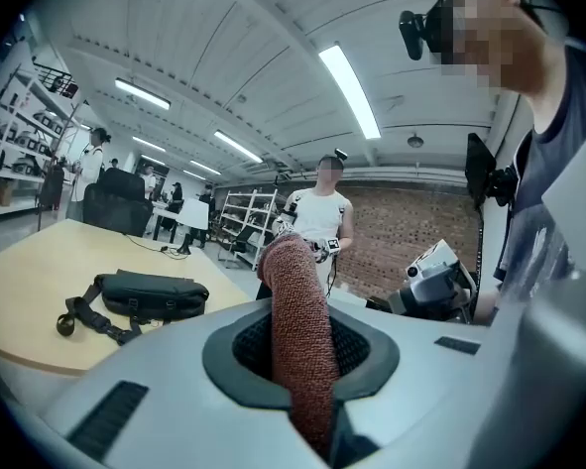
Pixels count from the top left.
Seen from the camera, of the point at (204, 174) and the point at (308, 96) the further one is the point at (204, 174).
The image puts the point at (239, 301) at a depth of 2 ft.
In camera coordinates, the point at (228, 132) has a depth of 8 ft.
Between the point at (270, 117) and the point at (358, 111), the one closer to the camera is the point at (358, 111).
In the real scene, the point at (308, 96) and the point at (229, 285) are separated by 8 ft, point to point.
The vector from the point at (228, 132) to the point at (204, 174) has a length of 11 ft.
